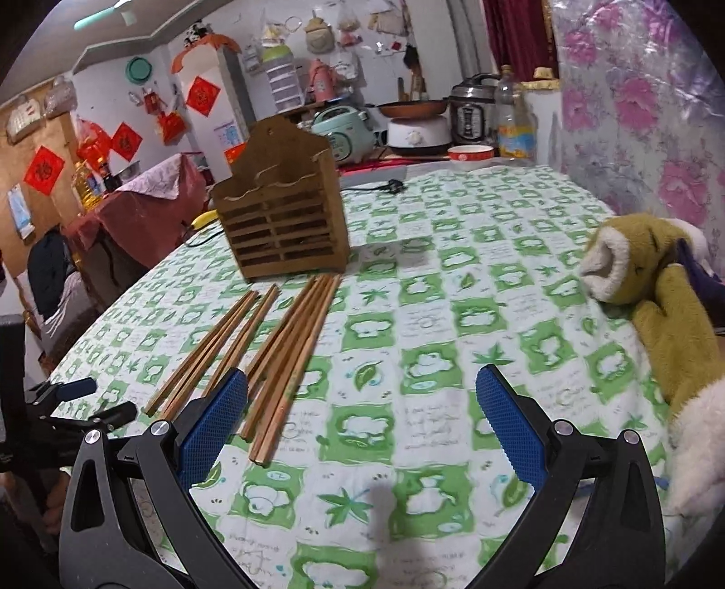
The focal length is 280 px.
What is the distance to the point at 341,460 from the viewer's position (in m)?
0.142

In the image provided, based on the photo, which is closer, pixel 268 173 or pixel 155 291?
pixel 268 173

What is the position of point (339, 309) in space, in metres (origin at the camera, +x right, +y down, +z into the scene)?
(-0.023, 0.019, 0.266)

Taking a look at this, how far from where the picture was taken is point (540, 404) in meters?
0.140

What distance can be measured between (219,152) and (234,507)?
283.5 centimetres

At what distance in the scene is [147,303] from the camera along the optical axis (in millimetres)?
374

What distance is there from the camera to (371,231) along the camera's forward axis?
403 mm

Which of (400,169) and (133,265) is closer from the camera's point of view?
(400,169)

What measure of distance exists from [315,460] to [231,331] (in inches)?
7.01

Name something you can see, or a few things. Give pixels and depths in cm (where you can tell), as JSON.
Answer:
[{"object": "holder", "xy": [282, 218], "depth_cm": 29.8}, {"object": "stuffed toy", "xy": [653, 290]}]

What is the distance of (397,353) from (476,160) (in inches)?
23.16

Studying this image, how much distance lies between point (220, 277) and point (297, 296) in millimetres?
170

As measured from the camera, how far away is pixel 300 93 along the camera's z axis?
1.775m

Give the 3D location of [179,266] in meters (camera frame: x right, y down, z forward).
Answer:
(-0.369, -0.046, 0.474)

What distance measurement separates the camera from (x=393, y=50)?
5.478 feet

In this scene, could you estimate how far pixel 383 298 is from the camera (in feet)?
0.866

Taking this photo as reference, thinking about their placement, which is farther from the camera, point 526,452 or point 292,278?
point 292,278

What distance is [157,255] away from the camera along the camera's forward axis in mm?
1435
